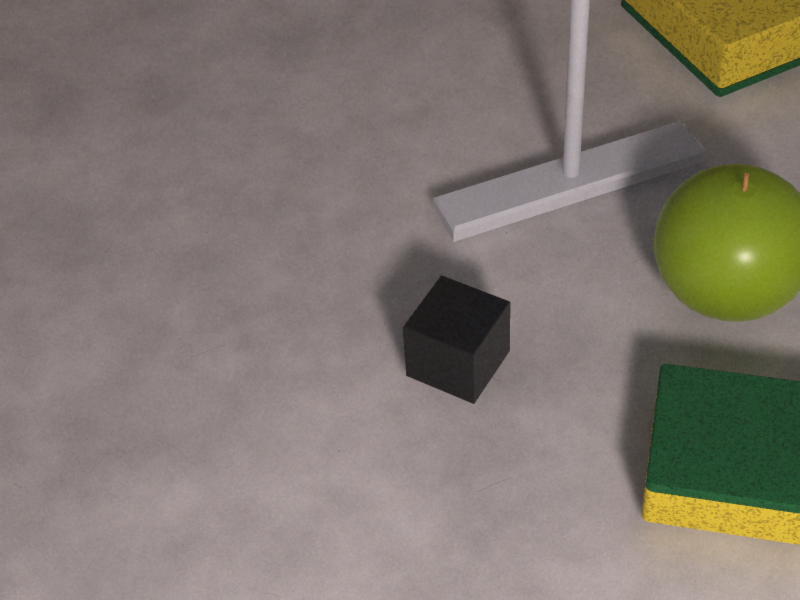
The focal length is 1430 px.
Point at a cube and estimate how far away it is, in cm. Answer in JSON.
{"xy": [457, 338], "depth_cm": 70.8}
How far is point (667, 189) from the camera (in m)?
0.828
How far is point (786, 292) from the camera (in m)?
0.720
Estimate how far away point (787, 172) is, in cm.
83.2
